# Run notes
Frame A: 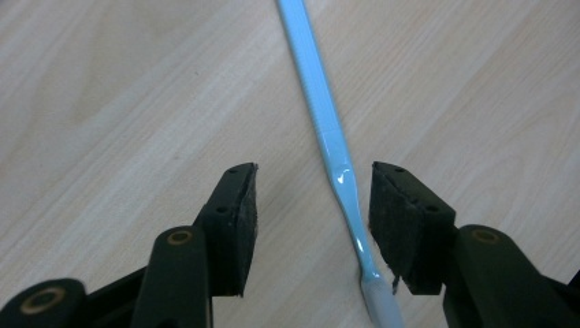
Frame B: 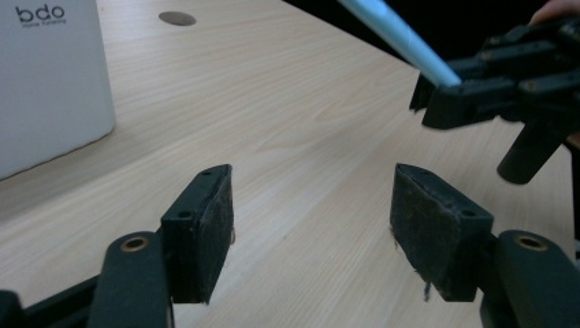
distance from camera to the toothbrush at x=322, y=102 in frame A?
It's 14.5 centimeters away.
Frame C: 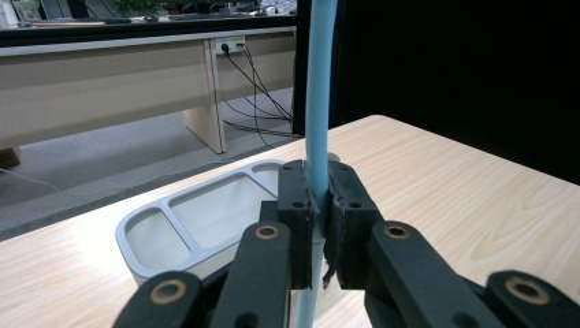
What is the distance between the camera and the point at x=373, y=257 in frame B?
Roughly 20.7 centimeters.
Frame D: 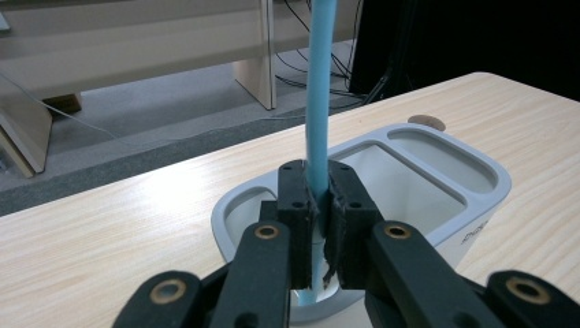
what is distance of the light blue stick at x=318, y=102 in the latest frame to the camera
I'd say 8.6 centimeters.
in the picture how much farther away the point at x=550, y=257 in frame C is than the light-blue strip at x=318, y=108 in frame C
The gap is 24.5 centimeters.
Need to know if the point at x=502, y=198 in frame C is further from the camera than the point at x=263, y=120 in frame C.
nope
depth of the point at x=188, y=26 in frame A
I'd estimate 14.8 centimeters.
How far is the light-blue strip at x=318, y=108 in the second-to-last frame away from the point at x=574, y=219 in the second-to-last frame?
Somewhere around 48.1 centimeters.
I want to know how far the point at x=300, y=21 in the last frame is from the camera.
The point at x=300, y=21 in the last frame sits about 155.6 centimeters away.
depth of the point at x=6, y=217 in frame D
28.8 centimeters, roughly.
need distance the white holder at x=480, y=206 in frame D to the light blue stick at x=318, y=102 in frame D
Looks like 10.3 centimeters.
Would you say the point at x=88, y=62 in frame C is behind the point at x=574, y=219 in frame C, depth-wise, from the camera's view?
yep
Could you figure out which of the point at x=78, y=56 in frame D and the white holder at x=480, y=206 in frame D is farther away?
It would be the point at x=78, y=56 in frame D.
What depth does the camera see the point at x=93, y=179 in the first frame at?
About 14.2 centimeters from the camera.
